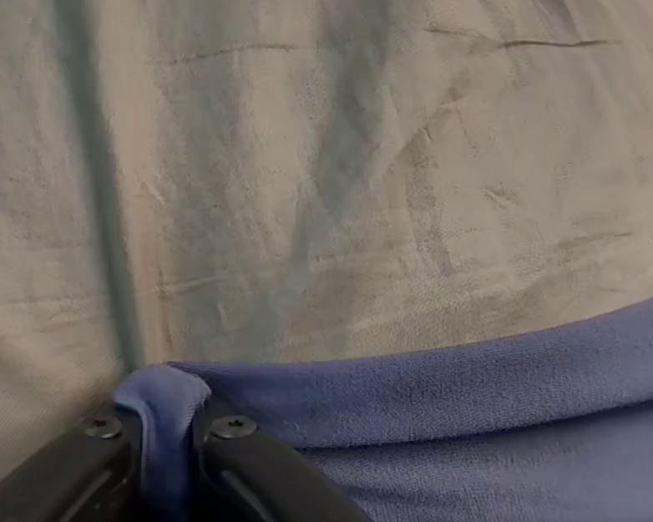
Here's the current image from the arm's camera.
1. For the spot at (7, 128) and the spot at (230, 251), which is farther from the camera?
the spot at (230, 251)
2. What's the range from the camera to the spot at (232, 1)? Use cm.
12.3 centimetres
3. Say whether the spot at (218, 105) is located less than 30 centimetres from the camera that shot this. Yes or no?
yes
4. How far into the scene is the spot at (103, 3), counting from the camera? Use cm.
10.5 centimetres
5. How far from the camera would you say the spot at (11, 20) is? Use cm.
9.6 centimetres
6. what is distance of the spot at (260, 11) to the camera
Use cm.
12.6 centimetres
7. How distant is the spot at (218, 105) from the spot at (230, 251)? Use cm.
4.0 centimetres
